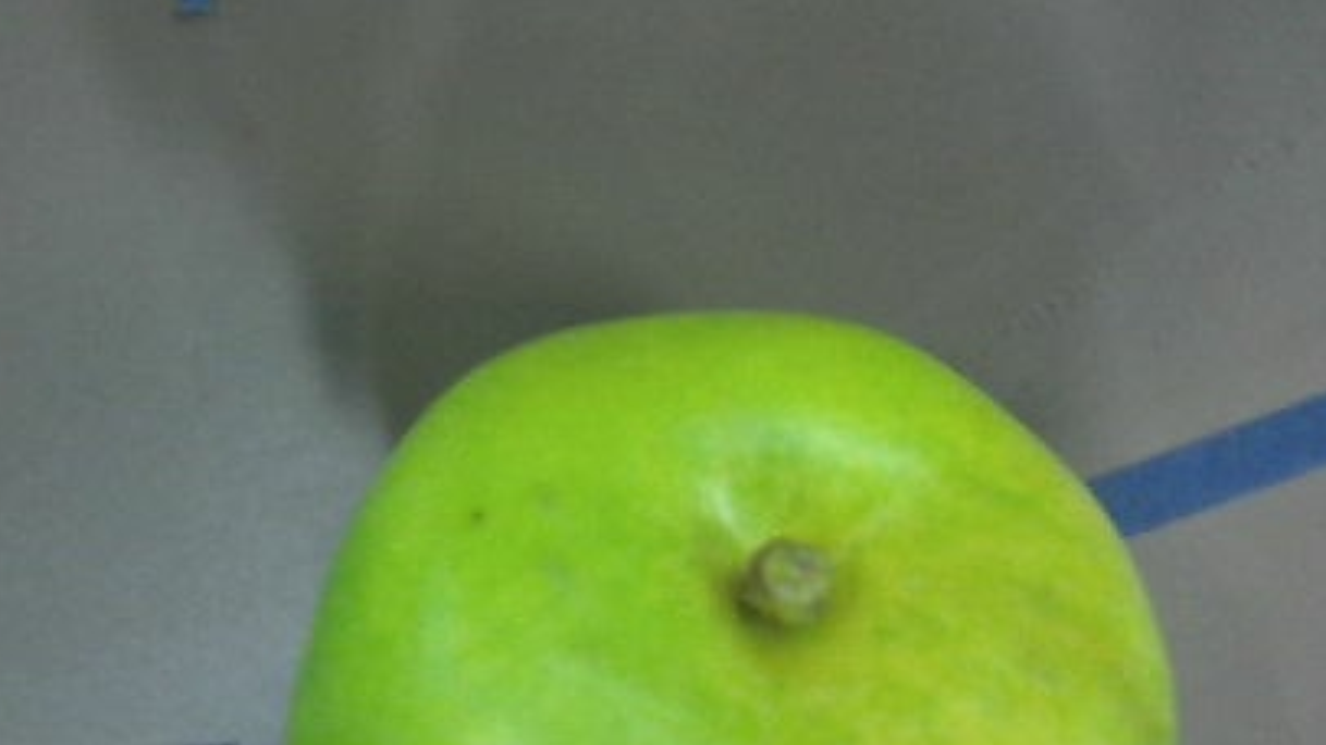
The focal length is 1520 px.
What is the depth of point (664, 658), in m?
0.134
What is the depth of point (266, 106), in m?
0.171
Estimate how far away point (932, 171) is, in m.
0.177
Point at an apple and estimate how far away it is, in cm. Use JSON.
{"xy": [739, 674], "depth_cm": 13.4}
